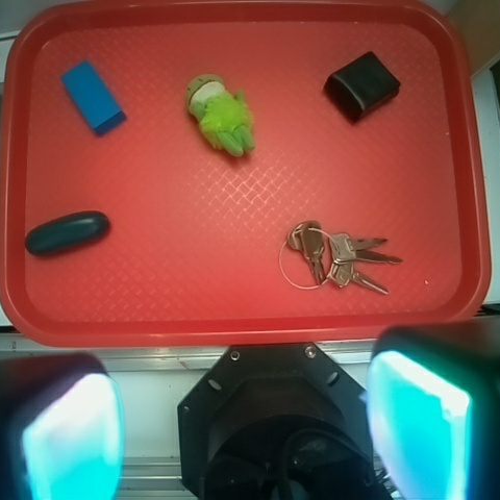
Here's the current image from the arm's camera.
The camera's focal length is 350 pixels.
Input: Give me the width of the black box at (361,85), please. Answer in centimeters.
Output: About 5 cm, judging by the image.
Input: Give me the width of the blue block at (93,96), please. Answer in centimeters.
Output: About 3 cm, judging by the image.
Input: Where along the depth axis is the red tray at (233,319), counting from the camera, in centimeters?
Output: 29 cm, roughly.
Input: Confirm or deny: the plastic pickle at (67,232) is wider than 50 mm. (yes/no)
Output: No
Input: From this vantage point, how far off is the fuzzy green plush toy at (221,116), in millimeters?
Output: I'd estimate 261 mm.
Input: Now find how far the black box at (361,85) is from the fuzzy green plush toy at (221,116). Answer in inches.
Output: The distance is about 5 in.
